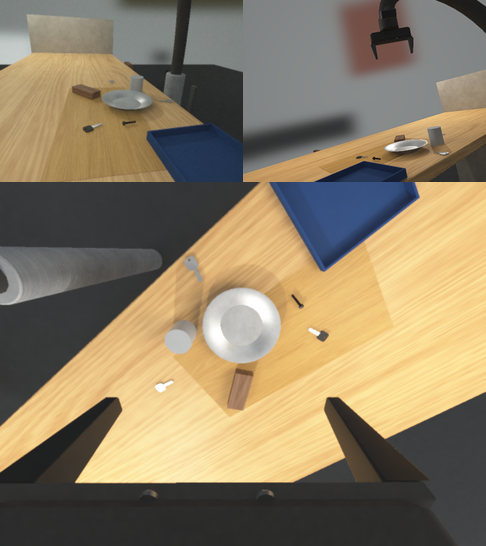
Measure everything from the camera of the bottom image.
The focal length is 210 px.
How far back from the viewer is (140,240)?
1.000 m

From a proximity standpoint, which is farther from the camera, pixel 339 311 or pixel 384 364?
pixel 384 364

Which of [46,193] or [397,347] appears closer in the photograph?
[397,347]

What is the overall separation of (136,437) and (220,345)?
34.6 centimetres

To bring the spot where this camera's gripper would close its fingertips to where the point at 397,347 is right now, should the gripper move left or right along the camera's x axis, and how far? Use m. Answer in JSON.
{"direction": "right", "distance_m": 0.339}

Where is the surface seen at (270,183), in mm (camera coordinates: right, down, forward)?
(41, -266, 317)

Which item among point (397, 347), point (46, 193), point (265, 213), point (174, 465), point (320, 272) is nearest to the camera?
point (265, 213)

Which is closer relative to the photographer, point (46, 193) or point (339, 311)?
point (339, 311)

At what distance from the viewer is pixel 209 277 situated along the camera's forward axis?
1.244ft

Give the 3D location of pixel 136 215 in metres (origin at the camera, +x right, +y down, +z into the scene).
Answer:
(-0.472, -0.661, 0.956)

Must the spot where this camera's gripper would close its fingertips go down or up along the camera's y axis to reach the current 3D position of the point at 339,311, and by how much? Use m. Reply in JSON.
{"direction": "up", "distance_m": 0.123}

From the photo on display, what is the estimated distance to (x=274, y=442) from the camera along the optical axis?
1.891 ft

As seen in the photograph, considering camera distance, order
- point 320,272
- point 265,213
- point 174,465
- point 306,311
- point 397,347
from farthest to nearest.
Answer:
point 174,465, point 397,347, point 306,311, point 320,272, point 265,213

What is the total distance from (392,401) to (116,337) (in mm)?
640

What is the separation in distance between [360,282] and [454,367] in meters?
0.322

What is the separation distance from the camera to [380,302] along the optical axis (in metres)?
0.409

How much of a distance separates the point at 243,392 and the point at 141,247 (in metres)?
0.951

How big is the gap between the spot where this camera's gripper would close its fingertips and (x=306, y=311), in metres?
0.348

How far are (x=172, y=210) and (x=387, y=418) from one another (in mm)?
1139

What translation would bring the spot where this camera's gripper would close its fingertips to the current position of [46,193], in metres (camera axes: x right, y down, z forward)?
(-0.822, -0.745, 0.796)

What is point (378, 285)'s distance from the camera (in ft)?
1.296

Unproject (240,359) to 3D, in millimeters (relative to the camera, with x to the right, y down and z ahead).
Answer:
(-5, -10, 438)

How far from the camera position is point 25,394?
137.8cm

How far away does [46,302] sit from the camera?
111.8 centimetres

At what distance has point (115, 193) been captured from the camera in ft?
3.012

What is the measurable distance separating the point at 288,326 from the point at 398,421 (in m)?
0.406

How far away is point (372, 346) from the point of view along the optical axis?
45.3 centimetres
